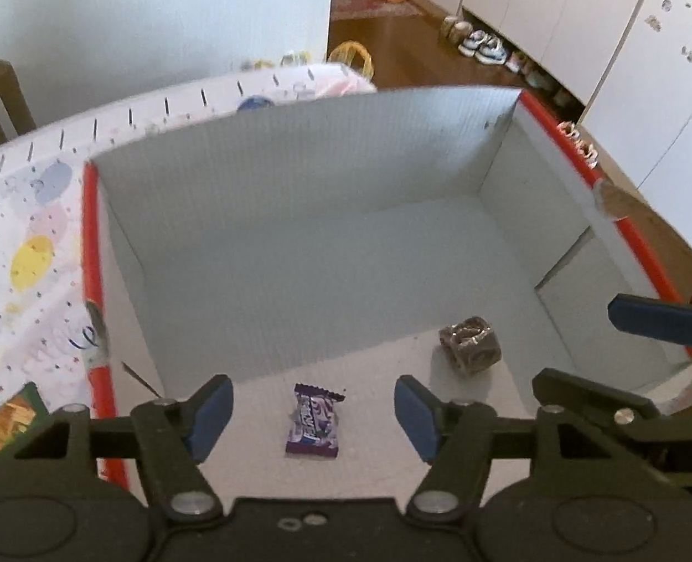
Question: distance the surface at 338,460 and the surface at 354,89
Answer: roughly 0.339 m

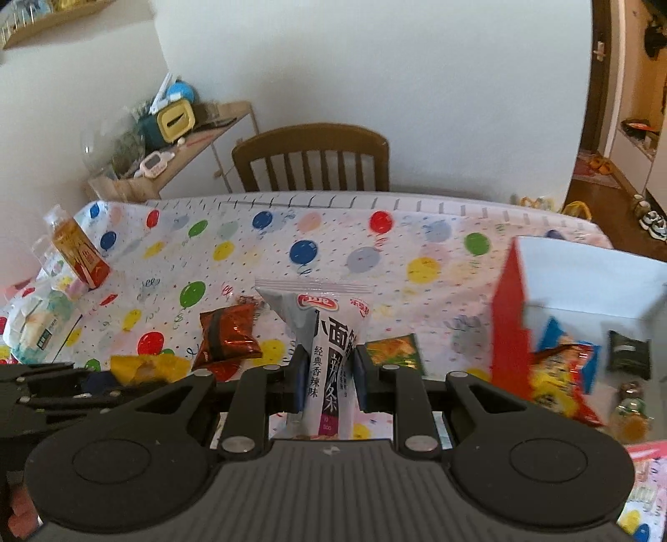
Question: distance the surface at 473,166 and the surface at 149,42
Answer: roughly 1.389 m

